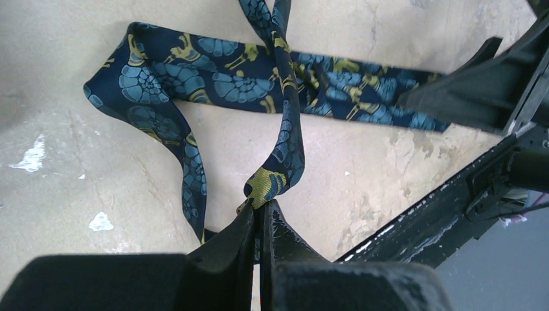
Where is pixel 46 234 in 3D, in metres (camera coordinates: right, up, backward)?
(-0.185, -0.061, -0.219)

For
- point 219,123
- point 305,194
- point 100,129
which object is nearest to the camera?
point 100,129

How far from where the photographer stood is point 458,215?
1.381 ft

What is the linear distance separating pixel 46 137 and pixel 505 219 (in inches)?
25.14

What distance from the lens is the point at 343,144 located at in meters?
0.321

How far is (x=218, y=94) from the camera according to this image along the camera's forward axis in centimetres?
25.0

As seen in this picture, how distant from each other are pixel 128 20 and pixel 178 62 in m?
0.047

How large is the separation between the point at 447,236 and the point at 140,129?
1.433 ft

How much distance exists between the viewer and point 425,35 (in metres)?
0.345

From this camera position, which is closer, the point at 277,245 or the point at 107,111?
the point at 277,245

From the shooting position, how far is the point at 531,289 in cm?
54.2

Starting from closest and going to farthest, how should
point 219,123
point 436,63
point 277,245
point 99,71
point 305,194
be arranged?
point 277,245 < point 99,71 < point 219,123 < point 305,194 < point 436,63

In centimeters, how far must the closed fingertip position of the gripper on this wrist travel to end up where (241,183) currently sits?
13.4

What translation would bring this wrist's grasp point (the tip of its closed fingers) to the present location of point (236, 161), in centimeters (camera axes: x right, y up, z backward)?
(-3.3, 2.2, -12.5)

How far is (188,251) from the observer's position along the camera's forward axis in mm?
268

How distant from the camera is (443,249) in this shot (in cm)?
41.6

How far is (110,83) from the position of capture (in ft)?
0.655

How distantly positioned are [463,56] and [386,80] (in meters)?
0.153

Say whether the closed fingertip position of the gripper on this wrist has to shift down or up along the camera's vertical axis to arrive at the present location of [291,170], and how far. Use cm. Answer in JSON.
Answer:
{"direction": "up", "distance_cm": 1.9}

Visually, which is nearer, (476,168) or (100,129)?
(100,129)

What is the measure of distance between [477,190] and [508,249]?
169mm

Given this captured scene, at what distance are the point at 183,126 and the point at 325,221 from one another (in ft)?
0.657

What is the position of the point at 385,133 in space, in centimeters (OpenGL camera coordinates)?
(13.2, 3.1, -34.4)

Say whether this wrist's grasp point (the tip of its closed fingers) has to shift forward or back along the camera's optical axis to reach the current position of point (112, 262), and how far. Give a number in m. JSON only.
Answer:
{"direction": "back", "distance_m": 0.115}

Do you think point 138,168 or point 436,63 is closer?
point 138,168

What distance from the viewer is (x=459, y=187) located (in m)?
0.416

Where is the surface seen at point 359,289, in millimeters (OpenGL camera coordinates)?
(9, -15, -32)
